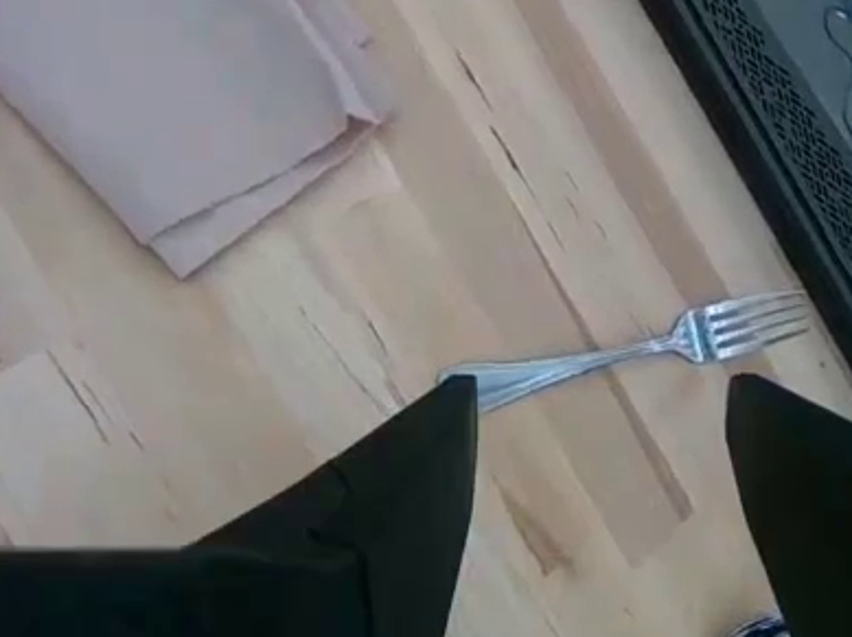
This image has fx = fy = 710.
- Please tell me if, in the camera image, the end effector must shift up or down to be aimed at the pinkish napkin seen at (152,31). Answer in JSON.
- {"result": "up"}
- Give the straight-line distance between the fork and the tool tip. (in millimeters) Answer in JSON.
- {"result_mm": 268}
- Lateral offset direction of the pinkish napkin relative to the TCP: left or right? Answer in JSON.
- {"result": "left"}
